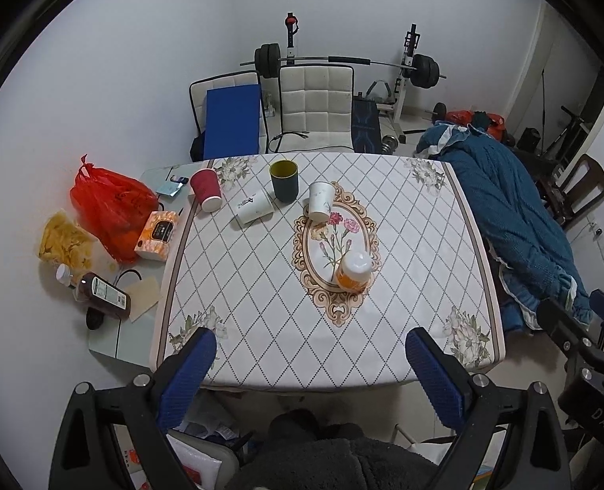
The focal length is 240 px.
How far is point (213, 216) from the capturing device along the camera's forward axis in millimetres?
646

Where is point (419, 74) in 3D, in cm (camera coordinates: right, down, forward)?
(95.2, -144.4, 147.3)

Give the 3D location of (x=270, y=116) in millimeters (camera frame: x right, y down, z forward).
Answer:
(-304, -1229, 2081)

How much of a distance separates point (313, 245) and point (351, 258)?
138mm

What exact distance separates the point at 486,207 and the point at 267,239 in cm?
127.0

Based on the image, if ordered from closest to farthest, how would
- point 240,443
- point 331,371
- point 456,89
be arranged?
1. point 331,371
2. point 240,443
3. point 456,89

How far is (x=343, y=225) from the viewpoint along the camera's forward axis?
61.1cm

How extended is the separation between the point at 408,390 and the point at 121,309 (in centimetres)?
126.5

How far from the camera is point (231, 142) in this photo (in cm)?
111.2

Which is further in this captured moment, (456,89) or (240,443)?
(456,89)

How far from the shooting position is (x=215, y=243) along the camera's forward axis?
601 millimetres

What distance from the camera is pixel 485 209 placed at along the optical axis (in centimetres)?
109.8

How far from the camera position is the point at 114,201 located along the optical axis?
508mm

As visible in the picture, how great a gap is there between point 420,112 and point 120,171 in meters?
2.706

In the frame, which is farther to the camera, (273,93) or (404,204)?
(273,93)

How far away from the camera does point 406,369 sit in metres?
0.424

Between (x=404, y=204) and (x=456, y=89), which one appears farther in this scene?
(x=456, y=89)

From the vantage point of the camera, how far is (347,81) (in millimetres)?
1046

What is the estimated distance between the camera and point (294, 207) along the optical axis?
0.646m

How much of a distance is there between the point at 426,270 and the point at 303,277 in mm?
302

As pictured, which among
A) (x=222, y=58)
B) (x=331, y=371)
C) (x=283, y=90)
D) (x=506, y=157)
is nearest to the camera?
(x=331, y=371)

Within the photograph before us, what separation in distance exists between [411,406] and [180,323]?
1143 millimetres

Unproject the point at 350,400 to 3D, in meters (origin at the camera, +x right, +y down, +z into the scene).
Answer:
(0.231, 0.751, 0.985)
